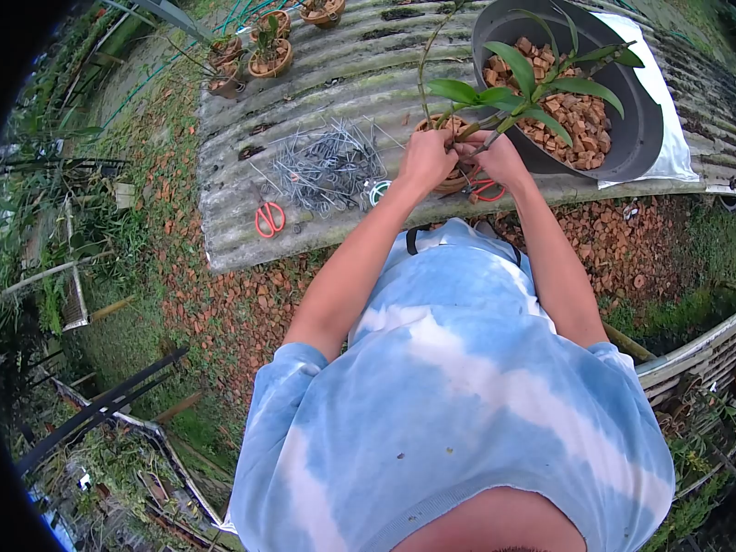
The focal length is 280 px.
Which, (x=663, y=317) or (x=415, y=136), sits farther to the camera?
(x=663, y=317)

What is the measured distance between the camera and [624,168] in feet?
1.243

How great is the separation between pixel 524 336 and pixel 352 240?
24.5cm

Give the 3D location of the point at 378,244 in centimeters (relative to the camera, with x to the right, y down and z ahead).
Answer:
(1.4, -4.3, 38.4)

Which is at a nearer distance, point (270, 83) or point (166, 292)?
point (270, 83)

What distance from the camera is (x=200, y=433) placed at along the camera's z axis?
1744mm

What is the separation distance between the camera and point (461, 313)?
27.7 centimetres

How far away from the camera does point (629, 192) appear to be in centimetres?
59.5

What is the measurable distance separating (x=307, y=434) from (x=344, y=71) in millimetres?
907

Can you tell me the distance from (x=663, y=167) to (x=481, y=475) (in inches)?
37.88

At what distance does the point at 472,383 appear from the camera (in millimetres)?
204

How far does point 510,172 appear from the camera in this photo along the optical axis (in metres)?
0.381

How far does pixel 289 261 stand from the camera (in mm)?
1437

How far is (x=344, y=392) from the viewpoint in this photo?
22.5cm

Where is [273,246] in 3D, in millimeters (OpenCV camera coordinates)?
(-294, -91, 836)

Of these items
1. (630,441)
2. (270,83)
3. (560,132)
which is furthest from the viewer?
(270,83)

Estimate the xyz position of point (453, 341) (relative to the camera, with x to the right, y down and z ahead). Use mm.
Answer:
(81, 64, 259)

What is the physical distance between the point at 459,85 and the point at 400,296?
0.274 m

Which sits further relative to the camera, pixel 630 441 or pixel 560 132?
pixel 560 132

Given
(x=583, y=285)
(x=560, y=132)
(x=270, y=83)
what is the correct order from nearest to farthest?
(x=560, y=132) → (x=583, y=285) → (x=270, y=83)

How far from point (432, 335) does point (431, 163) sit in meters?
0.254

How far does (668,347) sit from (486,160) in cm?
185.3

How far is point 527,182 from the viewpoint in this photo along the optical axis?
37.0 centimetres
